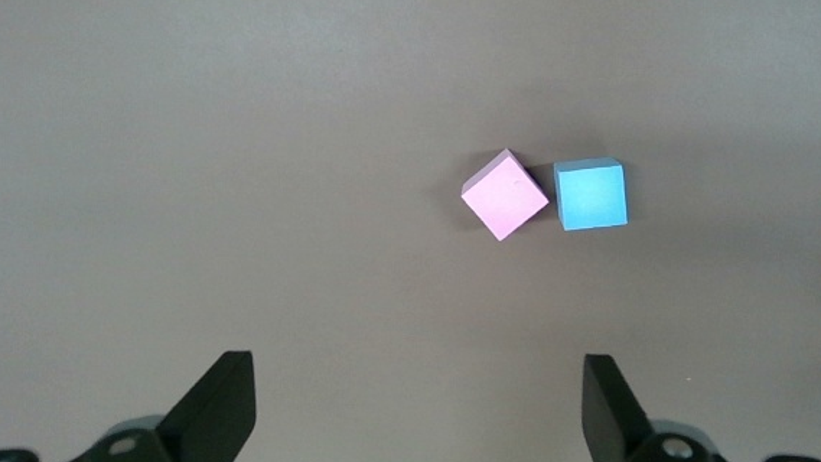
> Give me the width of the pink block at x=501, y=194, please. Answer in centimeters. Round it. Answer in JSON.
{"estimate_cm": 6}
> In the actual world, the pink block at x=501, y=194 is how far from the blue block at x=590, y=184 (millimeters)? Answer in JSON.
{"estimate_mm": 87}
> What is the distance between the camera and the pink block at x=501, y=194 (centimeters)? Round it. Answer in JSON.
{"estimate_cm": 55}
